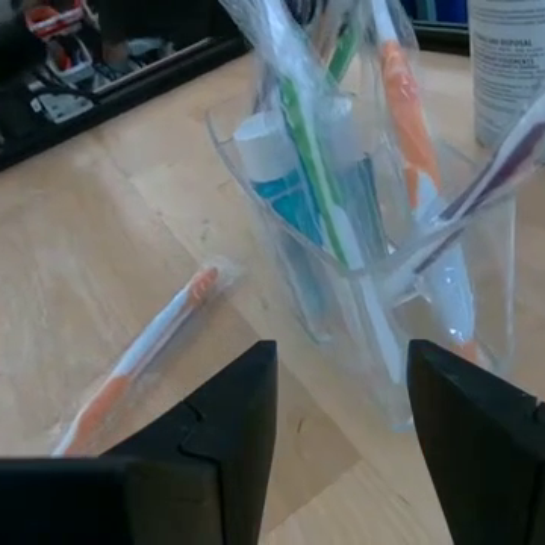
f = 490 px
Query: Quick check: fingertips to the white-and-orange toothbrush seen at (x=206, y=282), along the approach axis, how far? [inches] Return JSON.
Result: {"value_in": 6.1}
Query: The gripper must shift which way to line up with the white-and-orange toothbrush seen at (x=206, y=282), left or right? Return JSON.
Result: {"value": "left"}
